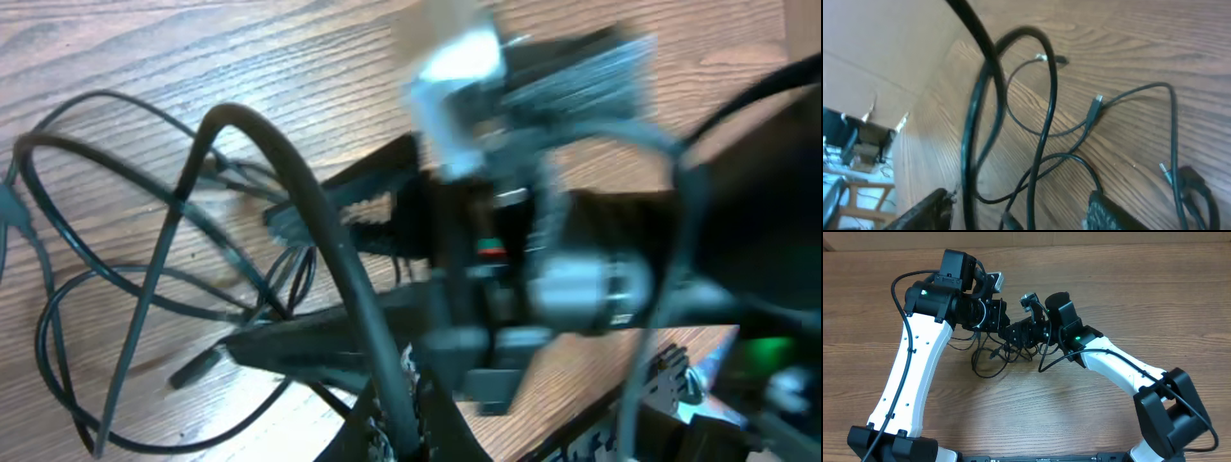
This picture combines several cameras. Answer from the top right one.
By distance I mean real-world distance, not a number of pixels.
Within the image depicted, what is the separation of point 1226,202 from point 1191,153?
4.1 cm

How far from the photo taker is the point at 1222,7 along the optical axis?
0.737ft

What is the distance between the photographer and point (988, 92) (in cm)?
45.0

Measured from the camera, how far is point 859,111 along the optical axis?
2.339 ft

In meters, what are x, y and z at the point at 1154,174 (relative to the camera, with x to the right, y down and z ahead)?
(0.115, 0.053, 0.206)

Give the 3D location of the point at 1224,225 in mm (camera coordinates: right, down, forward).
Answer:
(142, 79, 164)

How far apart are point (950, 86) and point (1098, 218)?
578mm

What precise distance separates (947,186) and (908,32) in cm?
50.2

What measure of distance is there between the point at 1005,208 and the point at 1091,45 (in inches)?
9.92

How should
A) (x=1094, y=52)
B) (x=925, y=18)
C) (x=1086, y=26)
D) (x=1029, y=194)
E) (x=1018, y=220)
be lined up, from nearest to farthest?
1. (x=1029, y=194)
2. (x=1018, y=220)
3. (x=1094, y=52)
4. (x=1086, y=26)
5. (x=925, y=18)

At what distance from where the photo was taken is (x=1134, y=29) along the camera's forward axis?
0.282m

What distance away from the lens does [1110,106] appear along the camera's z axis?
26.2 centimetres

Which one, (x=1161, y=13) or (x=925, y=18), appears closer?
(x=1161, y=13)

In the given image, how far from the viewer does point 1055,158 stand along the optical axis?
28.6 cm

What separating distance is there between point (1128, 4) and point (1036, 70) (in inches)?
6.20

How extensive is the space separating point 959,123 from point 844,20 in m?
0.450

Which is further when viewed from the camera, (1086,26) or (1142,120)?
(1086,26)

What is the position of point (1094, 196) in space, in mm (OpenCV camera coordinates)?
(26, 31, 88)

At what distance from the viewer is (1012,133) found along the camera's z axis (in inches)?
14.08

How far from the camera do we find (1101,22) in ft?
1.059

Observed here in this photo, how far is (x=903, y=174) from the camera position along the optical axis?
59.1 centimetres

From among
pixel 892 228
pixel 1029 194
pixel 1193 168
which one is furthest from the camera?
pixel 1029 194

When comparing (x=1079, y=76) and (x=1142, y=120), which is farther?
(x=1079, y=76)
